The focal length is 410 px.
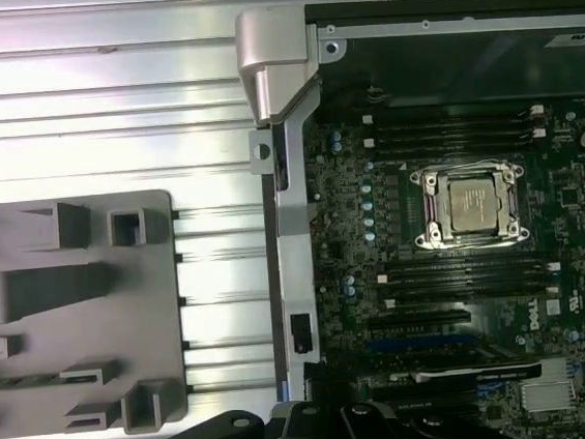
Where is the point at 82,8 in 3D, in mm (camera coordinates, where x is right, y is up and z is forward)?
(-197, 198, 388)

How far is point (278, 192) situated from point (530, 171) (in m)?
0.260

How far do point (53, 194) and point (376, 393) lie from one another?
1.120 feet

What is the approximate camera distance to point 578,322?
0.352 metres

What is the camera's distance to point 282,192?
0.732ft

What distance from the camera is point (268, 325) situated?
37.1cm

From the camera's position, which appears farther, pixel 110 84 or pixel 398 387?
pixel 110 84

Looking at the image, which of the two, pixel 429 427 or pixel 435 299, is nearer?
pixel 429 427

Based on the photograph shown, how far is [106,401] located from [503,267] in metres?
0.369

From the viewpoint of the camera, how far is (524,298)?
35.2cm

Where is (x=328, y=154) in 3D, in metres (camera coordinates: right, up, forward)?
(0.032, 0.057, 0.360)

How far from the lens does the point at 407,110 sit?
1.183ft

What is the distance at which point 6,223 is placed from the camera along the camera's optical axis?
14.56 inches

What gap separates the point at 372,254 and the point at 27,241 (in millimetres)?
307

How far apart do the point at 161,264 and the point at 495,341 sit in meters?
0.303

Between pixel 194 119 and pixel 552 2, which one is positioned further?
pixel 194 119

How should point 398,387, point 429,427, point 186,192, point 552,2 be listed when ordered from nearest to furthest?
point 429,427, point 552,2, point 398,387, point 186,192

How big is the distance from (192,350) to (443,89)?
0.314m

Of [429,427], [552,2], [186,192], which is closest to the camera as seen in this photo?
[429,427]

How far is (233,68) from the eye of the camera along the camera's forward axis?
383 mm

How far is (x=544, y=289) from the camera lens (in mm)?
348

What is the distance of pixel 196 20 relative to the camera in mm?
386

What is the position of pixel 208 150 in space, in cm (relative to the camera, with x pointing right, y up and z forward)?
(-7.7, 6.3, 38.0)
